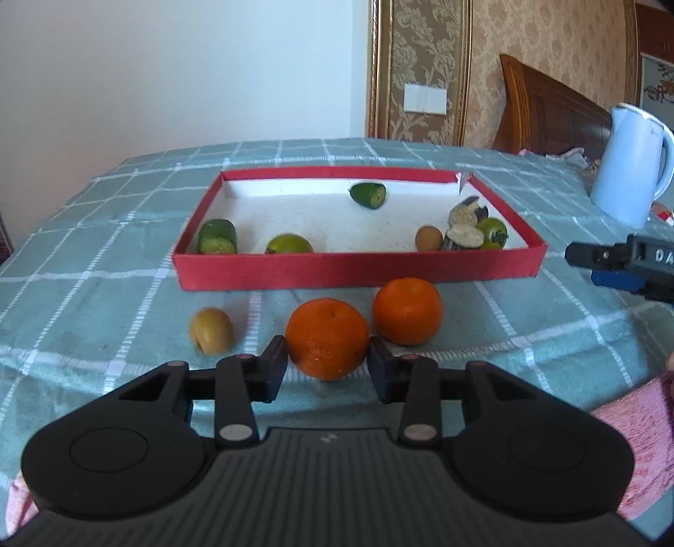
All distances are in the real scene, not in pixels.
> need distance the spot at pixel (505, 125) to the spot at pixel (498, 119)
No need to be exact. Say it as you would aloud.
Seven centimetres.
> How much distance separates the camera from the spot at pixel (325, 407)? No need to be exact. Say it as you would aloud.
Fifteen centimetres.
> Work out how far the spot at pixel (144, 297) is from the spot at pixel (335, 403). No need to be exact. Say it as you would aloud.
Seventeen centimetres.
